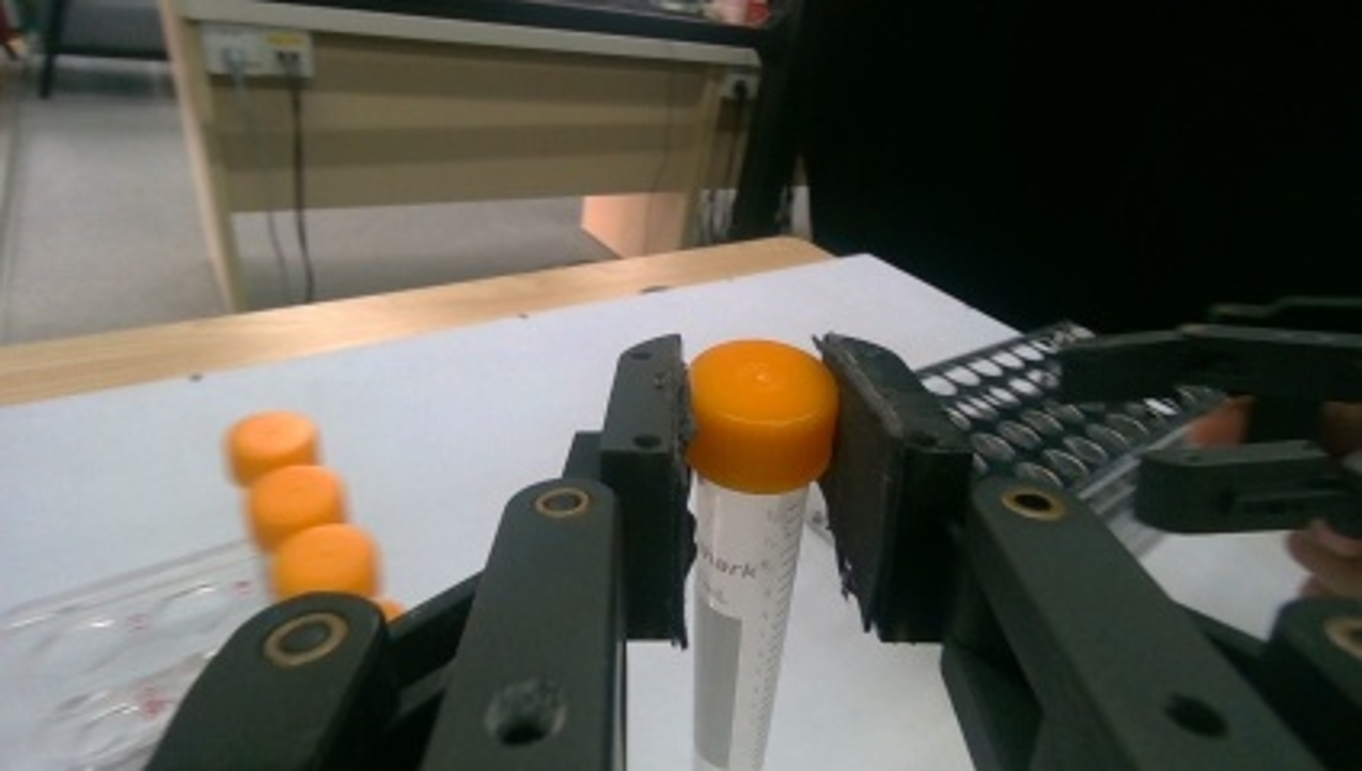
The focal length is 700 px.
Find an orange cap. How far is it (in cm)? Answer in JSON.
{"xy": [762, 390], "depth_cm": 9.4}
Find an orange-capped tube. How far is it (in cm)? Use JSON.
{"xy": [297, 496], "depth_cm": 15.9}
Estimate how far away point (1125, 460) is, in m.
0.32
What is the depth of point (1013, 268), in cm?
117.7
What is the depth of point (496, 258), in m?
2.14
